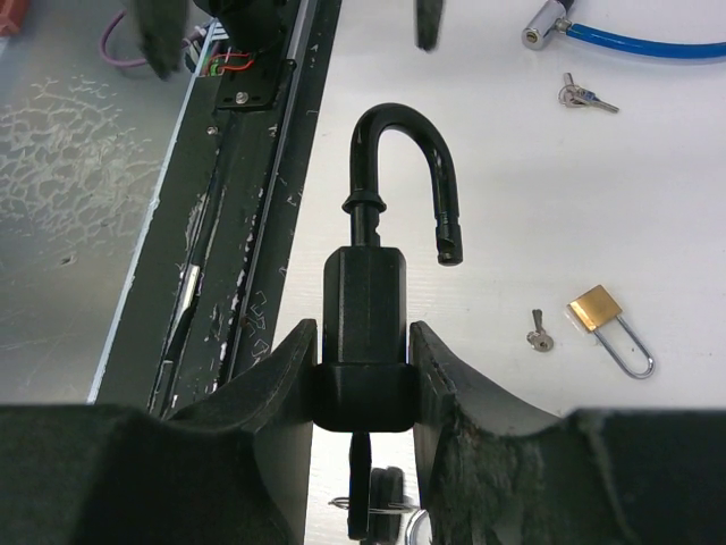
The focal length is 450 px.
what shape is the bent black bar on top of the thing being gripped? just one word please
hook
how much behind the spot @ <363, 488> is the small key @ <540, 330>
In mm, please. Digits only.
231
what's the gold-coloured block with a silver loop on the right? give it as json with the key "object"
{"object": "padlock"}
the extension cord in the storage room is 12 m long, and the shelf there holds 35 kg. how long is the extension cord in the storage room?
12 m
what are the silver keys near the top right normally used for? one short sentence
they're used to open things that have been locked.
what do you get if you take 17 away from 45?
it's 28
